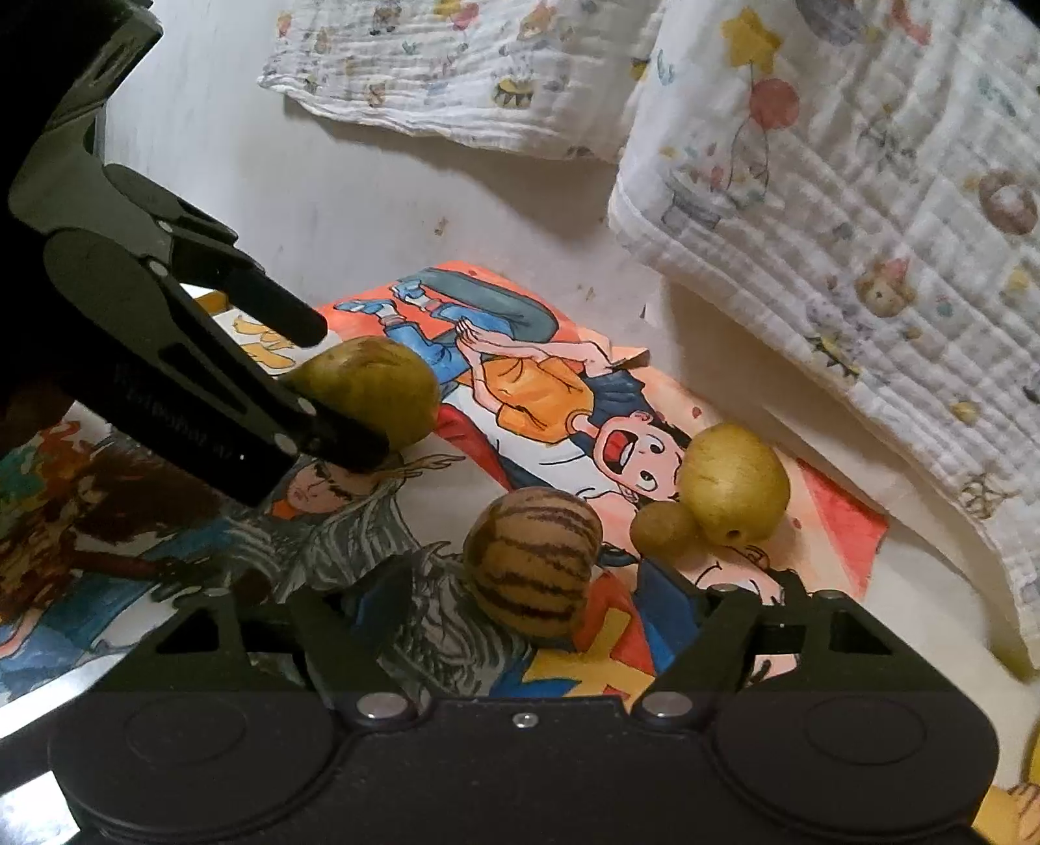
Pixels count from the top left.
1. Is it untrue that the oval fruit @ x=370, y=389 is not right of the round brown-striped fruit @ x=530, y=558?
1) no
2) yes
1) no
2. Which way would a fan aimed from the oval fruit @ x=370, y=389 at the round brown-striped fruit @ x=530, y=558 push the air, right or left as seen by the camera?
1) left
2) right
2) right
